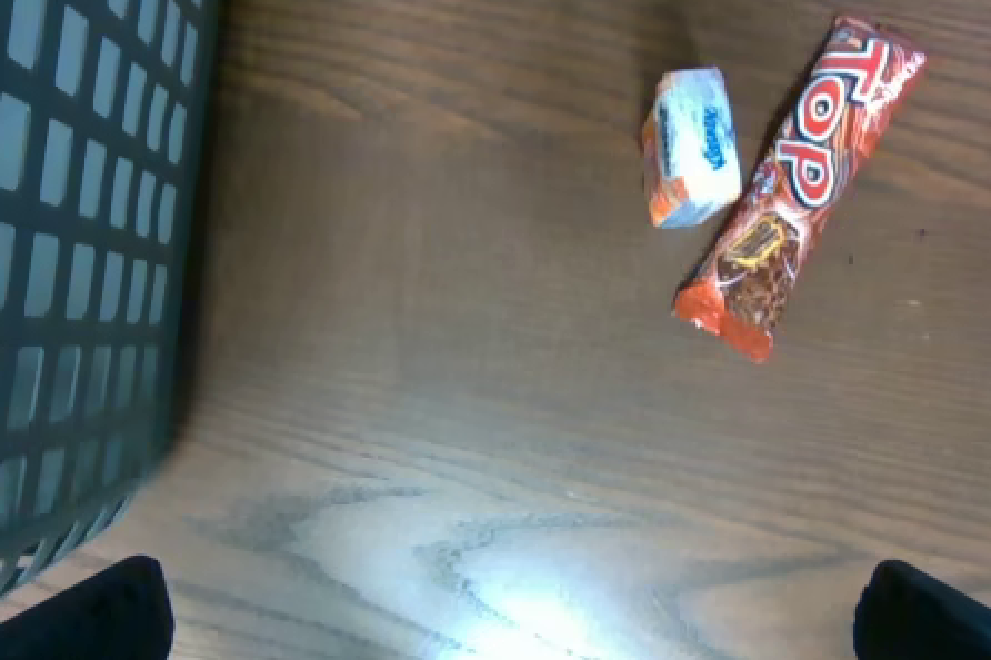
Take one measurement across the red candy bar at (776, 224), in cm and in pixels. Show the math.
Real size ≈ 16.7 cm
Edges: (717, 335), (882, 27)
Size in pixels = √((882 - 717)² + (335 - 27)²) = 349 px
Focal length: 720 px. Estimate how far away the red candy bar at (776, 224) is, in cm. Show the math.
Distance = focal length · real size / size in pixels = 720 · 16.7 / 349 = 34.5 cm
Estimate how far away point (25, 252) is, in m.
0.215
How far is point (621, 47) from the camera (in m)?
0.365
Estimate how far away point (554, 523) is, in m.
0.362
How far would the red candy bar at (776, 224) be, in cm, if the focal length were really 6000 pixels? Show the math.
Distance = focal length · real size / size in pixels = 6000 · 16.7 / 349 = 287.1 cm
